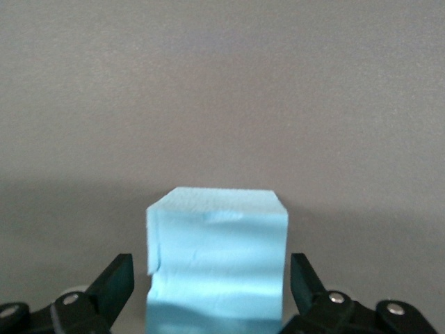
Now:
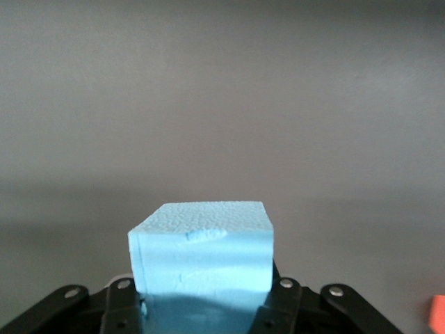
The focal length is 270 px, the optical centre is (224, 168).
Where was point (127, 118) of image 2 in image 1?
out of view
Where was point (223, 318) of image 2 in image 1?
moved
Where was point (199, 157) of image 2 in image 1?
[228, 98]
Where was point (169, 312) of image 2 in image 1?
moved
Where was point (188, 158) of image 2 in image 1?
[198, 100]
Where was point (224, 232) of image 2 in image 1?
moved
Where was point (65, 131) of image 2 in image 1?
out of view
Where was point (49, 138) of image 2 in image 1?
out of view
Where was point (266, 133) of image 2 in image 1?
[422, 43]
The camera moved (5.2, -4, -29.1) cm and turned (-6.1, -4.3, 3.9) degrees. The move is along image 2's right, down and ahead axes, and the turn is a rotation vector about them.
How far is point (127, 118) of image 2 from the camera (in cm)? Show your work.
Match in image 1: out of view, so can't triangulate
Depth ≈ 43.8 cm
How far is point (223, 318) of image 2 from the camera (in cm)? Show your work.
Match in image 1: it moved, so can't triangulate
Depth ≈ 10.7 cm
